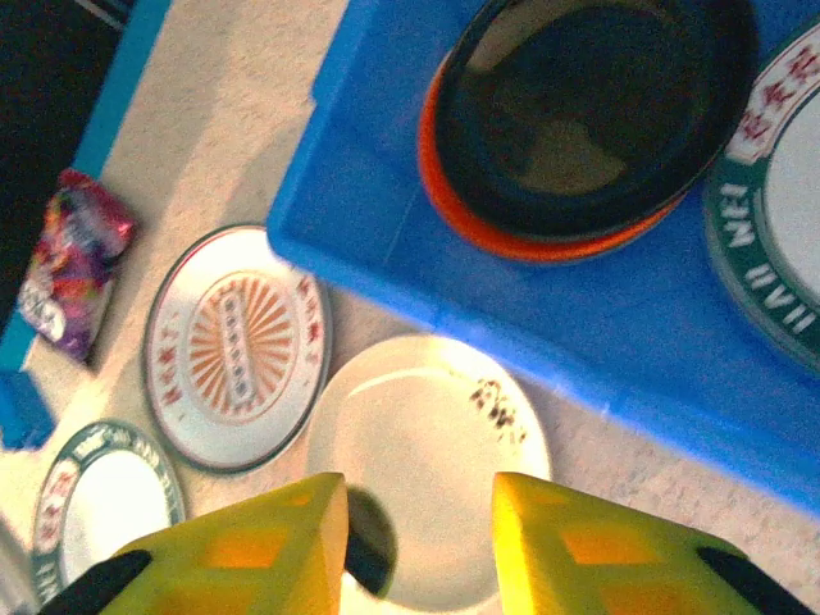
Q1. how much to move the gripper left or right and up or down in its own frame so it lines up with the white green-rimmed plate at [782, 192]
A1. right: 15.9 cm; up: 2.3 cm

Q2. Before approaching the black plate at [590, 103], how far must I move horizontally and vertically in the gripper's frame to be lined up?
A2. right: 8.5 cm; up: 5.6 cm

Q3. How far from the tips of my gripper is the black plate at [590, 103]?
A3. roughly 22.1 cm

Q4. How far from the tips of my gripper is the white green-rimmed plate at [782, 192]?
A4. roughly 22.0 cm

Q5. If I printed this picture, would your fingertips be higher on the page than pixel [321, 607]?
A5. yes

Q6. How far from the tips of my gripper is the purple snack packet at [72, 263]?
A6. roughly 43.9 cm

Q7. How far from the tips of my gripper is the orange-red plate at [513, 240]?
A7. roughly 18.0 cm

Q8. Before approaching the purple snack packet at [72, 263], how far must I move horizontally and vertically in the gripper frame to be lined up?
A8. left: 28.8 cm; down: 7.5 cm

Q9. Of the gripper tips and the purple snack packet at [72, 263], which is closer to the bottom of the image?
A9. the gripper tips

